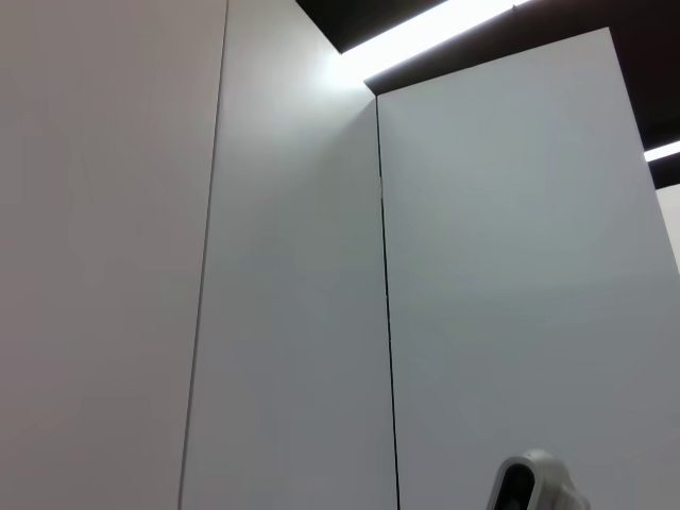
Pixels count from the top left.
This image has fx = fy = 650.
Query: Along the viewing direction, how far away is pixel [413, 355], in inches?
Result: The depth is 39.4 inches.
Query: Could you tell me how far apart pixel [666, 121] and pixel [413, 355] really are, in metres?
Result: approx 3.122 metres
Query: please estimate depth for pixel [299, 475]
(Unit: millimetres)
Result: Estimated at 723 millimetres.
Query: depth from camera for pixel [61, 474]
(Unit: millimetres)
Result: Depth: 460 millimetres.
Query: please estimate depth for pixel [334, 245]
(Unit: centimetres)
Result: The camera is 93.3 centimetres from pixel [334, 245].
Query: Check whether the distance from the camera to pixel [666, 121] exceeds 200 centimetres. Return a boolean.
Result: True
